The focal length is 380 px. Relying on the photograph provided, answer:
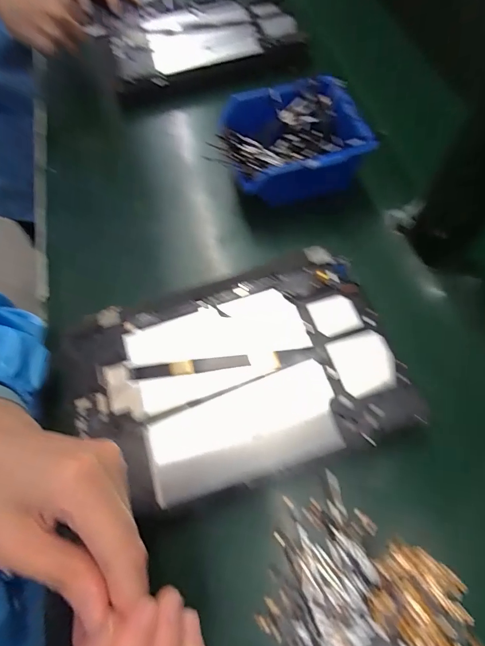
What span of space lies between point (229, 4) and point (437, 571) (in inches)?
27.04

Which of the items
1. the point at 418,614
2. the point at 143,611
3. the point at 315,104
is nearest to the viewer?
the point at 143,611

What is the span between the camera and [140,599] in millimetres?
147

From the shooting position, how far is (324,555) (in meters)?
0.256

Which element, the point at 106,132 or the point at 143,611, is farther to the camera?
the point at 106,132

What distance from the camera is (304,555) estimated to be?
0.844 ft

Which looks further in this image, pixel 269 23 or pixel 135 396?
pixel 269 23

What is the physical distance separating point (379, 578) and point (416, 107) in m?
0.754

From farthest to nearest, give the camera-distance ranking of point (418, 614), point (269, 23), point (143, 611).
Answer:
point (269, 23), point (418, 614), point (143, 611)

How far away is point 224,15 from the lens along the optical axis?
1.735 ft

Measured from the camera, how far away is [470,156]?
0.658m

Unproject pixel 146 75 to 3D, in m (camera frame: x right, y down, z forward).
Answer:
(-0.120, -0.308, 0.478)

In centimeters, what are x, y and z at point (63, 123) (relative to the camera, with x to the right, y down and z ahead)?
(-25.4, -28.4, 54.5)

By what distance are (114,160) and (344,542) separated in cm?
54.8

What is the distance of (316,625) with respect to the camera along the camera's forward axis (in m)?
0.239

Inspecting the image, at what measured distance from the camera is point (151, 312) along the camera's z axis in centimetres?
31.9

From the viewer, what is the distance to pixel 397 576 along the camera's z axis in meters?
0.248

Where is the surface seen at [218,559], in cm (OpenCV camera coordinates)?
(-1.6, 16.0, 25.8)

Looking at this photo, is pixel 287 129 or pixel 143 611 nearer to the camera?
pixel 143 611

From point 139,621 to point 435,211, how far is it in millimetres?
785

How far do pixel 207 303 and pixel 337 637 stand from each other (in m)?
0.242

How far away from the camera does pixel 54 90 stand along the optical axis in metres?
0.526

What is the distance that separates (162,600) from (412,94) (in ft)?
2.747
